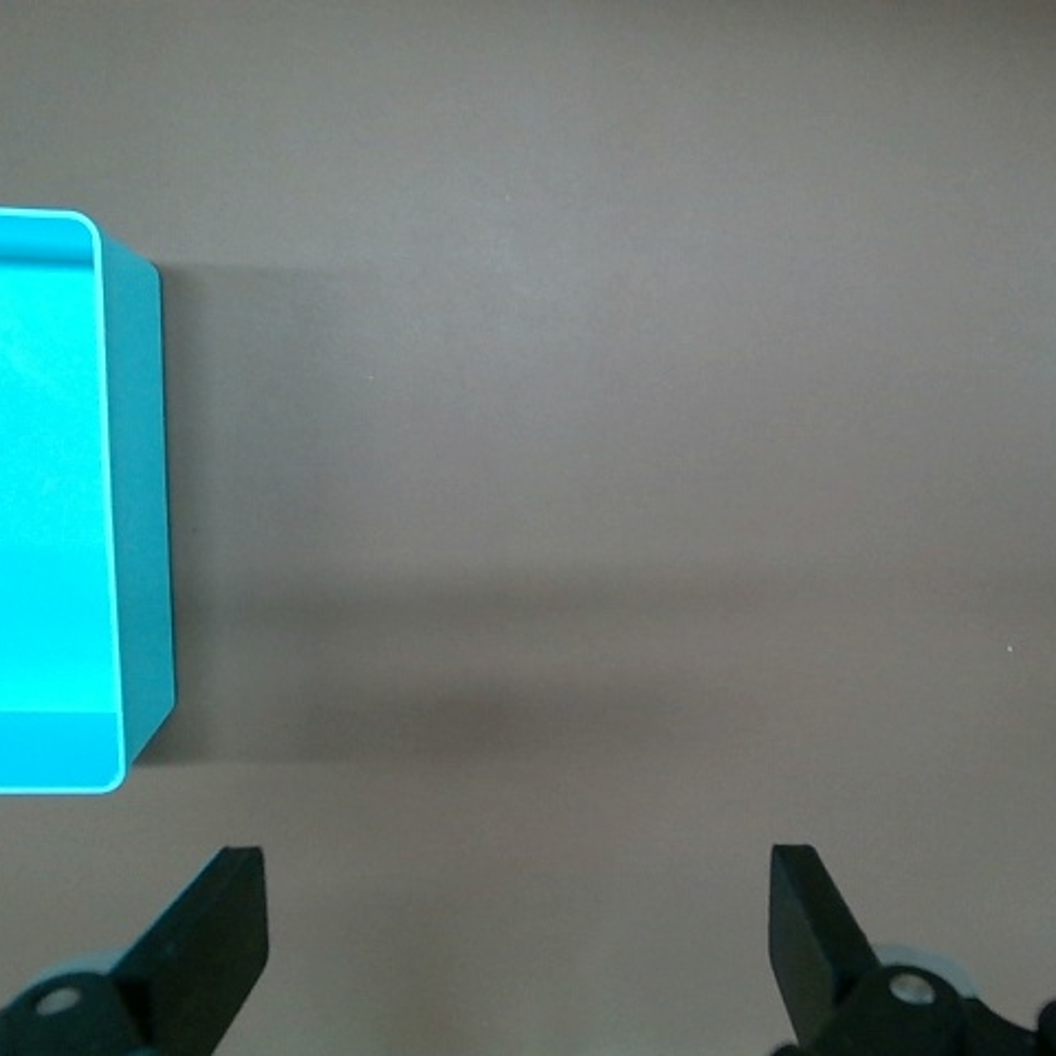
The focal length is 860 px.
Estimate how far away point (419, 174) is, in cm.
53.0
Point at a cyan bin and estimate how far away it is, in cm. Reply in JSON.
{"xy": [18, 573], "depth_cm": 55.1}
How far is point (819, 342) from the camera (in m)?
0.569
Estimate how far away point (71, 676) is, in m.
0.566
